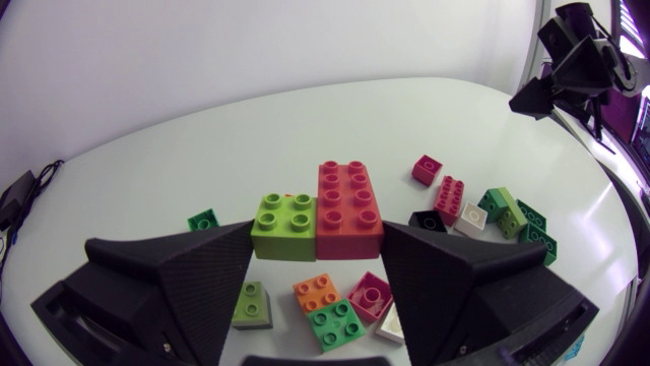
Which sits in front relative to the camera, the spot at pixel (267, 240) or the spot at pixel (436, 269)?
The spot at pixel (436, 269)
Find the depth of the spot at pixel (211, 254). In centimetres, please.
7.1 cm
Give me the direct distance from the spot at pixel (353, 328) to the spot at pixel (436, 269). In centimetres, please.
10.3 cm
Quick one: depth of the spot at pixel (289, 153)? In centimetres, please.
33.5 cm
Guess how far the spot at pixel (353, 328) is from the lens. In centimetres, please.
12.7 cm
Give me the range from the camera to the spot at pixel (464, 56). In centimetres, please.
66.7 cm
